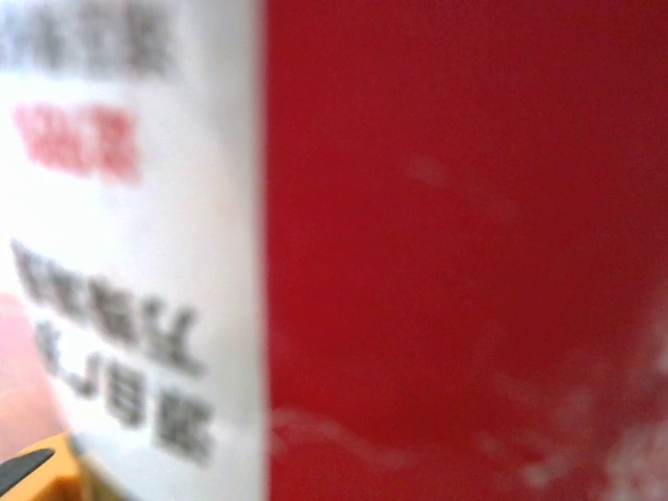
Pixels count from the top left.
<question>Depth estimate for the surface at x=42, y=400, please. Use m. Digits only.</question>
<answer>0.338</answer>
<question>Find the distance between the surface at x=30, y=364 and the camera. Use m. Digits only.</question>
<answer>0.321</answer>
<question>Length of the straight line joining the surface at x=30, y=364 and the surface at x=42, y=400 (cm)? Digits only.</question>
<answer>3.8</answer>
